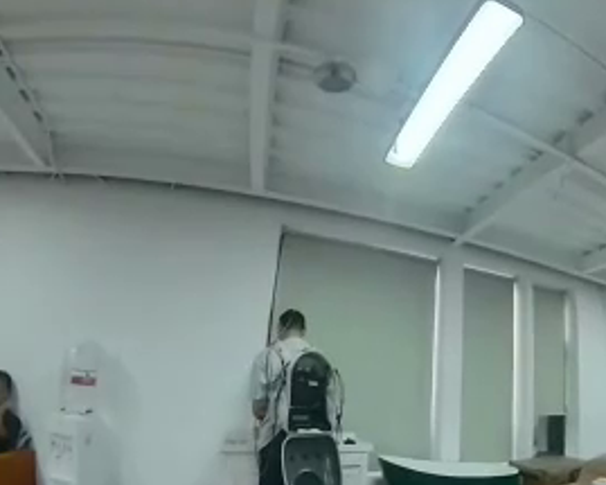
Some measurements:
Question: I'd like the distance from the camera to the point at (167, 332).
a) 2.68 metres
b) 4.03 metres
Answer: a) 2.68 metres

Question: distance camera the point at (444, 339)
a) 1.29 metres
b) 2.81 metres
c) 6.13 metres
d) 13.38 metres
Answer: b) 2.81 metres

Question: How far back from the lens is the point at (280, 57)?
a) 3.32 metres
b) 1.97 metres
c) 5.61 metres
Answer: b) 1.97 metres

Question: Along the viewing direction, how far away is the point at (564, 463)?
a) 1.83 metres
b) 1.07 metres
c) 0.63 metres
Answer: a) 1.83 metres

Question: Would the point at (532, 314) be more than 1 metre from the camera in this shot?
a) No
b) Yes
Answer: b) Yes

